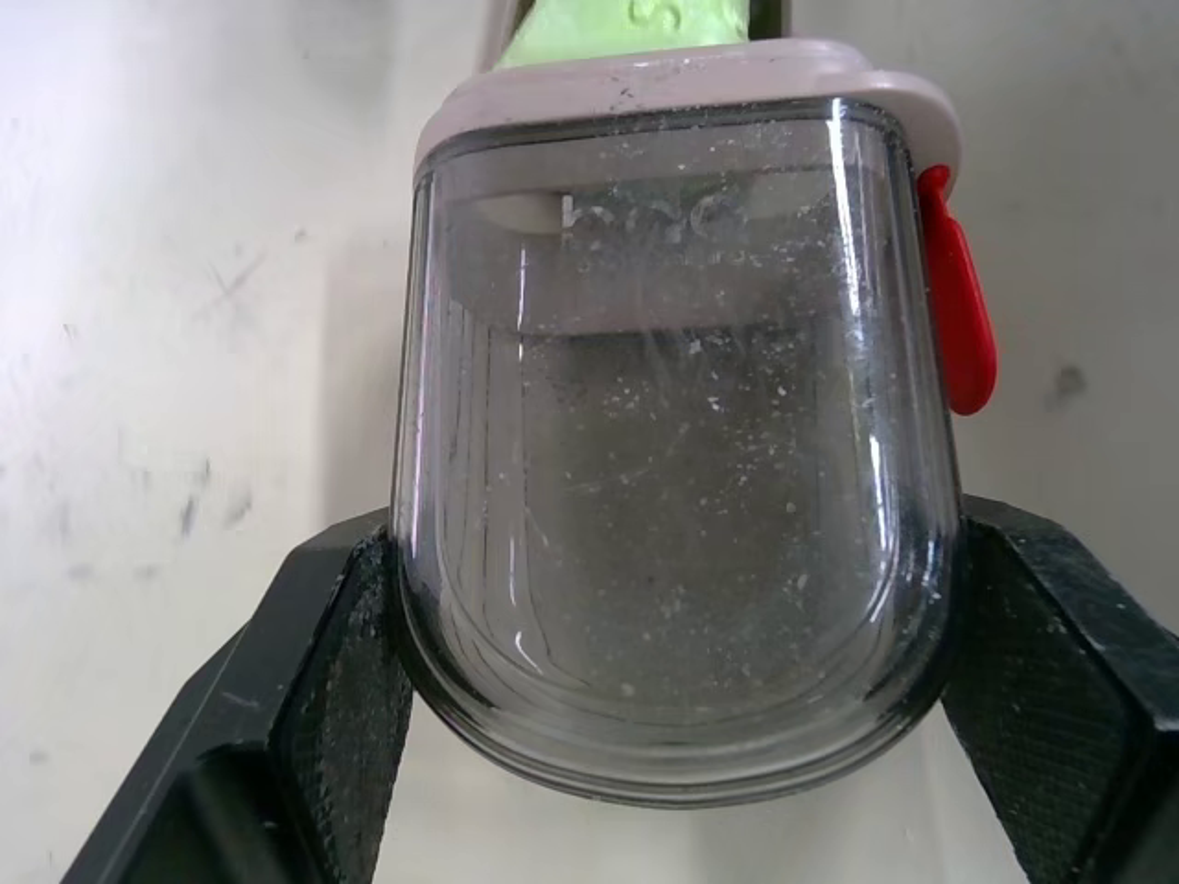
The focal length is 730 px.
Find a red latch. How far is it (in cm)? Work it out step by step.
Pixel: (957, 314)
Endpoints: (937, 165), (978, 411)
Apparent size = √((978 − 937)² + (411 − 165)²) = 249 px
Real size ≈ 3.1 cm
Depth = focal length × real size ÷ apparent size = 730 × 3.1 ÷ 249 = 9.1 cm
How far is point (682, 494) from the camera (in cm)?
7.9
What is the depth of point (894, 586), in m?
0.073
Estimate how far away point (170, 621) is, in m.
0.121
